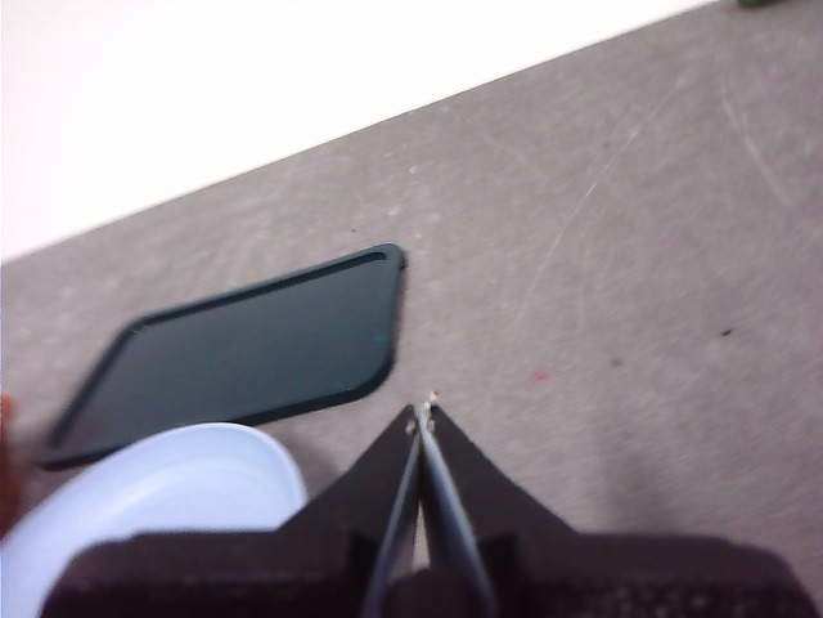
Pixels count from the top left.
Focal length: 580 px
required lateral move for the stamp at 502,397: Not visible.
plate (x, y): 154,496
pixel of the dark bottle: Can't see any dark bottle.
